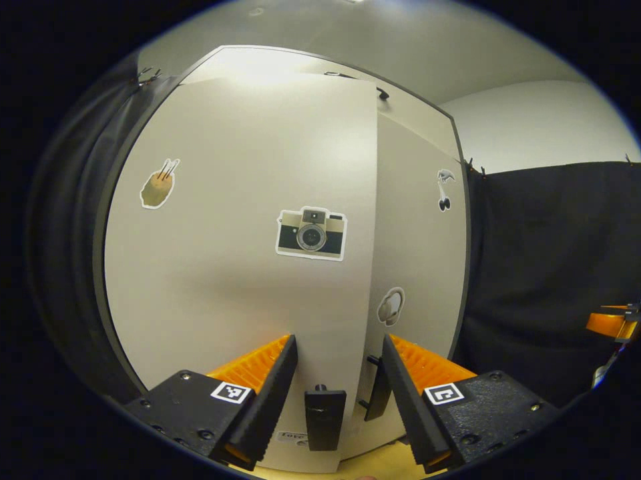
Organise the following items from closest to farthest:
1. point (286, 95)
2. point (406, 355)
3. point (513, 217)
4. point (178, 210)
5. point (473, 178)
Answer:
point (406, 355), point (178, 210), point (286, 95), point (513, 217), point (473, 178)

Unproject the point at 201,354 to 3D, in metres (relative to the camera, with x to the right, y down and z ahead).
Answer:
(-0.087, 0.090, 0.113)

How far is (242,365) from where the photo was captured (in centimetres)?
8.9

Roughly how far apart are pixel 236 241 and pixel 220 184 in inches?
1.86

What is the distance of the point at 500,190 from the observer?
87.5cm

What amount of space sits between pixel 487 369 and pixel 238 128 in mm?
1194

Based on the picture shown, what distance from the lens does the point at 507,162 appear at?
1504 millimetres

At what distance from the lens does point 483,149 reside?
5.523ft

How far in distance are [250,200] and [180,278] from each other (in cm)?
7.7

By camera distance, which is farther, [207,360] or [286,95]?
[286,95]

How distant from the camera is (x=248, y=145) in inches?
5.59

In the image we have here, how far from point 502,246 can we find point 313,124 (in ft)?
3.82

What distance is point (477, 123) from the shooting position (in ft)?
4.58

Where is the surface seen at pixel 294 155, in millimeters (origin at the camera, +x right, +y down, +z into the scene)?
(-21, -73, 151)

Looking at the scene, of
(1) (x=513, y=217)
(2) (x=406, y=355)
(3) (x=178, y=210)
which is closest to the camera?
(2) (x=406, y=355)

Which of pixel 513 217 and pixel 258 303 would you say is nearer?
pixel 258 303

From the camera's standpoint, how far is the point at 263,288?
0.14 meters

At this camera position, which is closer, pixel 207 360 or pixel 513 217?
pixel 207 360

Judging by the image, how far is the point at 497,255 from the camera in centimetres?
82.9

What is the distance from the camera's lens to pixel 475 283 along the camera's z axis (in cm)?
91.9

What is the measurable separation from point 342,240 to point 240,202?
3.09 inches

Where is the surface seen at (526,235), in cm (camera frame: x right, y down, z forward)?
(99.3, -3.1, 67.6)

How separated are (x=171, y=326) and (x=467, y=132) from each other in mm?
2556
